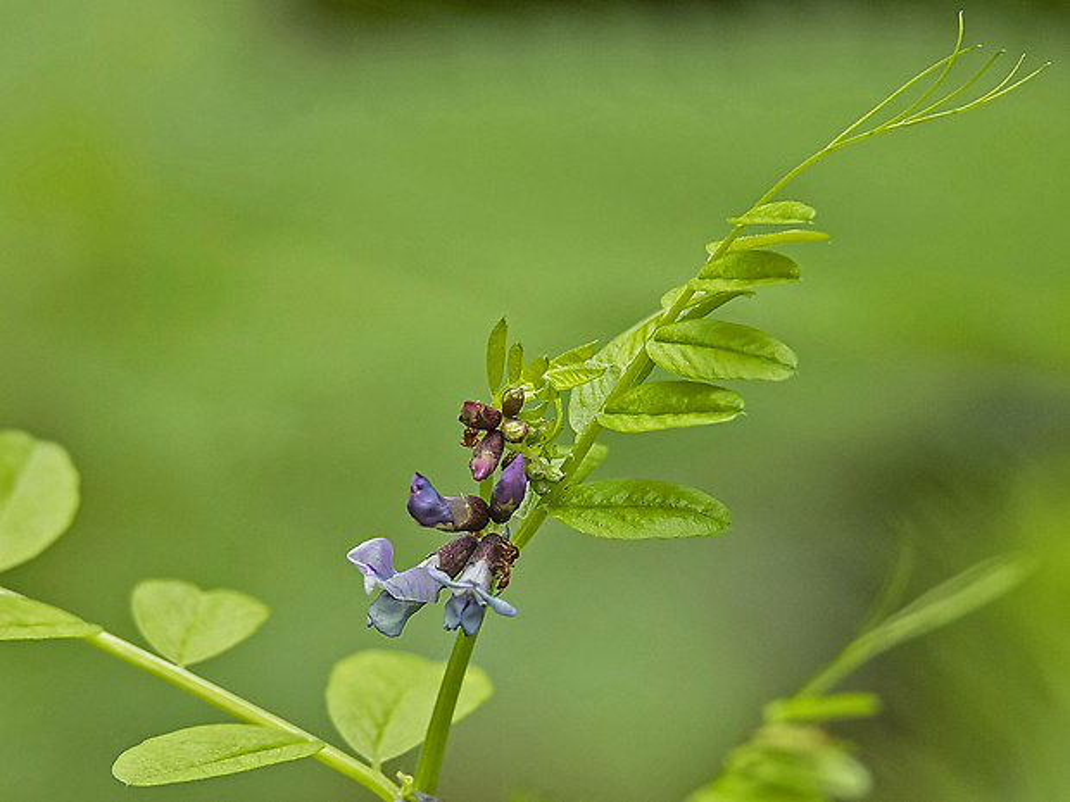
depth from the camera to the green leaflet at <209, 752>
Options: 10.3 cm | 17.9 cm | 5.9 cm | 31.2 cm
17.9 cm
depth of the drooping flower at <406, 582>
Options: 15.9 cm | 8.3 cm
15.9 cm
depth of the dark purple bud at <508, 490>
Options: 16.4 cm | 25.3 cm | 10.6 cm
16.4 cm
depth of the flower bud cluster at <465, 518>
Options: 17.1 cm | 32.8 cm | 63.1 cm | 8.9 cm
17.1 cm
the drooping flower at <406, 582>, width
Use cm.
0.8 cm
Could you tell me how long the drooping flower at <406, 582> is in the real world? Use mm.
12 mm
